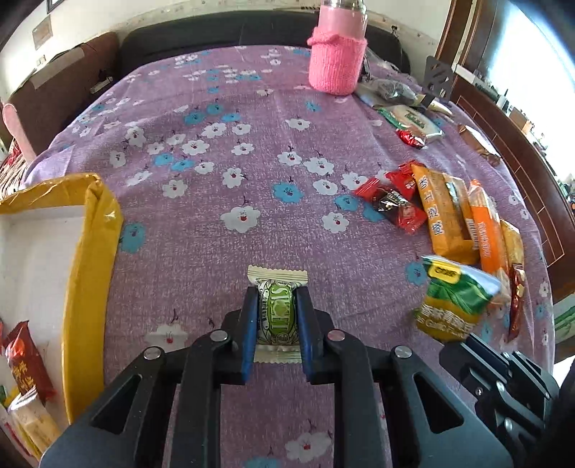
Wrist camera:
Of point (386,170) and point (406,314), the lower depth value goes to point (406,314).
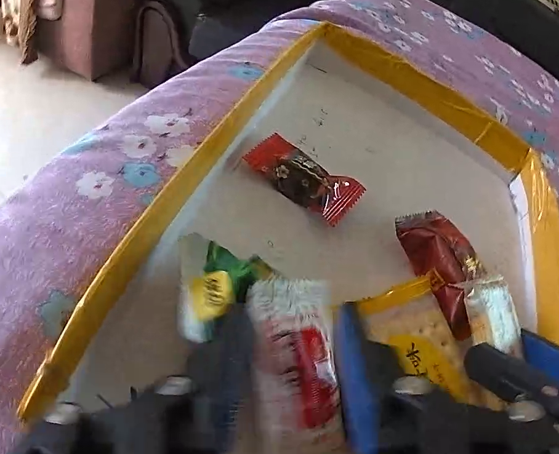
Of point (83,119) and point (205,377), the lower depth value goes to point (205,377).
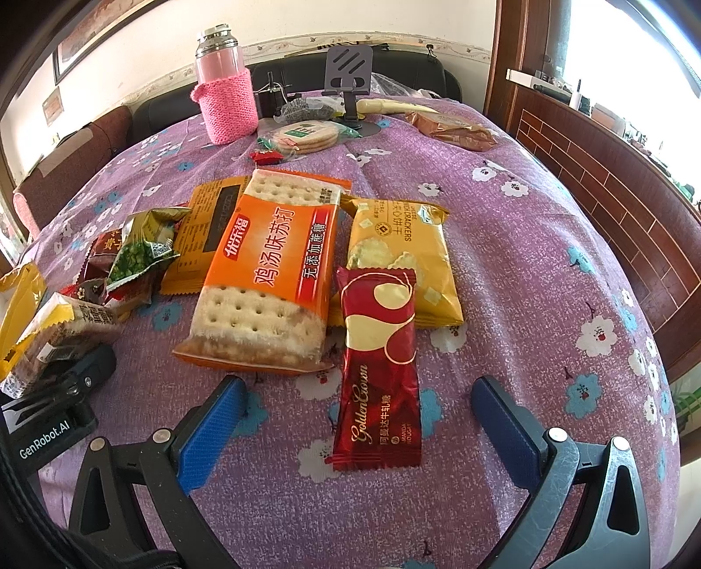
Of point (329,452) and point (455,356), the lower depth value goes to point (329,452).
